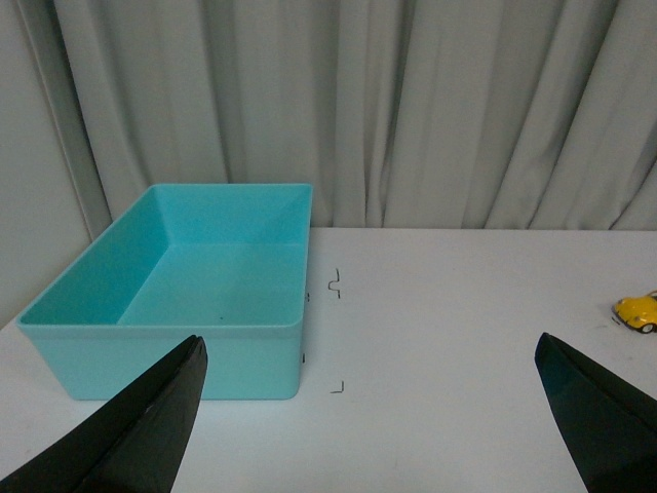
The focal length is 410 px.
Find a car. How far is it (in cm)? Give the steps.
Position in the image: (639, 311)
Edge pixels: (634, 297), (634, 330)
Span in the image = 330 - 297 = 33 px
Physical span ≈ 3.9 cm
Depth = focal length × physical span / span in the image = 410 × 3.9 / 33 = 48.5 cm
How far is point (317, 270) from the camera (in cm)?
58.4
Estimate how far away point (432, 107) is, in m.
0.558
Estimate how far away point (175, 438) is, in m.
0.085
